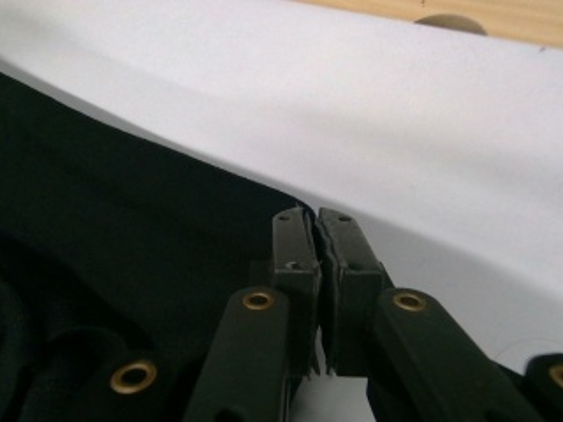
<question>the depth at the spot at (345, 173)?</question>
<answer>17.6 centimeters</answer>
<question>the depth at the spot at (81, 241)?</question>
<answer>18.5 centimeters</answer>
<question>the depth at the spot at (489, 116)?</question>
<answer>17.2 centimeters</answer>
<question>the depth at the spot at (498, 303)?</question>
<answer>13.8 centimeters</answer>
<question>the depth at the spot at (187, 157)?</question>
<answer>19.1 centimeters</answer>
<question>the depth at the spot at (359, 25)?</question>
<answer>21.6 centimeters</answer>
